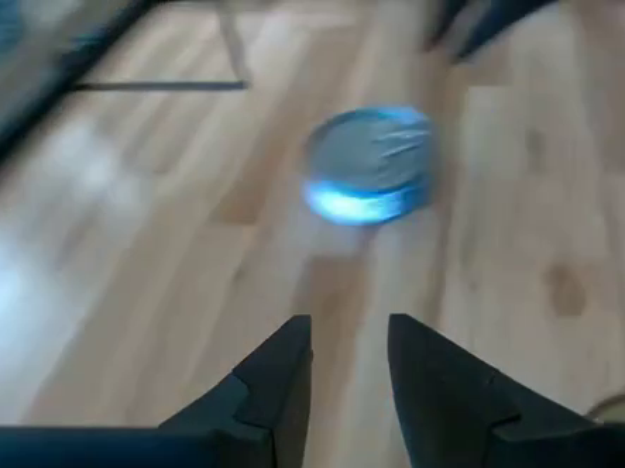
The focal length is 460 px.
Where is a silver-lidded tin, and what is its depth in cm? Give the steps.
Position in the image: (371, 148)
Endpoints: (308, 164), (431, 164)
Apparent size = 431 - 308 = 123 px
Real size: about 8.3 cm
Distance = focal length * real size / apparent size = 460 * 8.3 / 123 = 31.0 cm
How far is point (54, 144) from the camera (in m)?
0.428
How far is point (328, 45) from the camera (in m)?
0.460
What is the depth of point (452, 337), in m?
0.244
